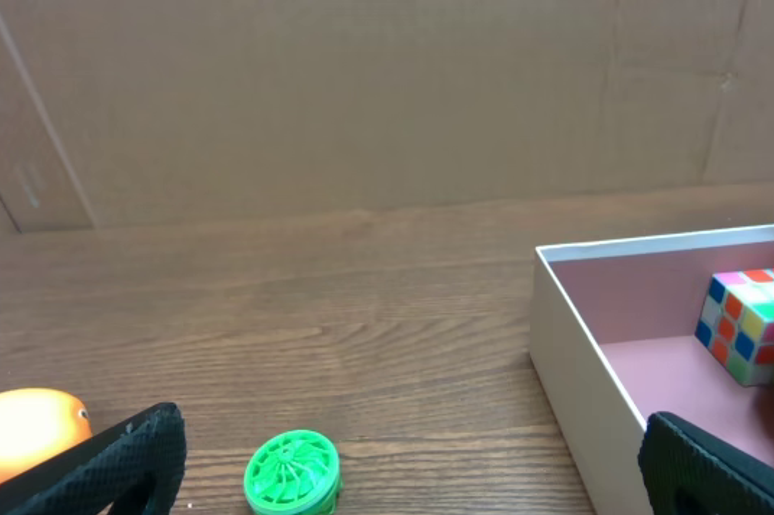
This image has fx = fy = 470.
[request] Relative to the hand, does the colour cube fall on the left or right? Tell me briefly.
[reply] Going by the photo, right.
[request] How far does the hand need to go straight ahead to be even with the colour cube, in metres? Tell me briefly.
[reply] Something like 0.191 m.
